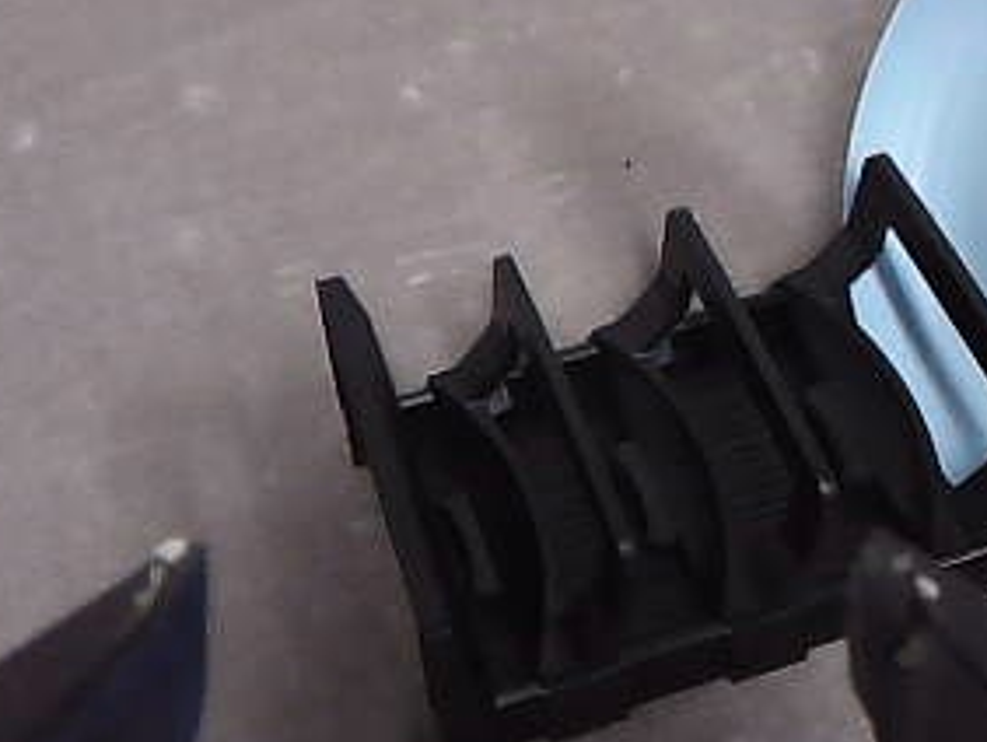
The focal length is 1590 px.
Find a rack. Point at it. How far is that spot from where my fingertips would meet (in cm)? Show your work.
Where the fingertips would meet: pixel (533, 593), depth ≈ 13.3 cm
Rack: pixel (684, 523), depth ≈ 46.7 cm
Ahead = object depth - fingertip depth = 46.7 - 13.3 = 33.4 cm
Right of the fingertips ≈ 4.4 cm
Down from the fingertips ≈ 4.7 cm
Distance = sqrt(ahead^2 + right^2 + down^2) = sqrt(33.4^2 + 4.4^2 + 4.7^2) = 34.0 cm
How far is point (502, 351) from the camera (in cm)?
47.5
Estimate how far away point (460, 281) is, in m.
0.551
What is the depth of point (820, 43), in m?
0.625
